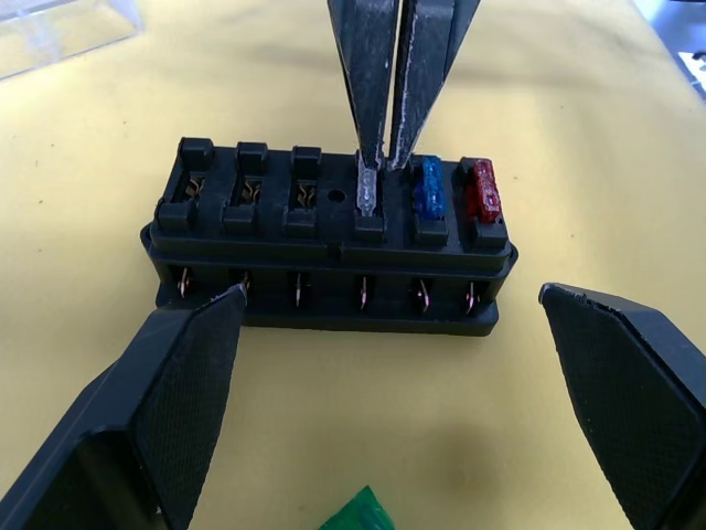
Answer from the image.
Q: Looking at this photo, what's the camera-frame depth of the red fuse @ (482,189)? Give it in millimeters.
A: Around 115 mm
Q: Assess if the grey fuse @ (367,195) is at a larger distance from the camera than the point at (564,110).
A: No
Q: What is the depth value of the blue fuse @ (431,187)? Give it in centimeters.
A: Around 11.4 cm
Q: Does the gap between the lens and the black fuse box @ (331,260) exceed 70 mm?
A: Yes
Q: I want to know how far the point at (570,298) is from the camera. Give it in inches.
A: Around 3.5 in
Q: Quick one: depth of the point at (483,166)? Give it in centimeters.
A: Around 12.0 cm
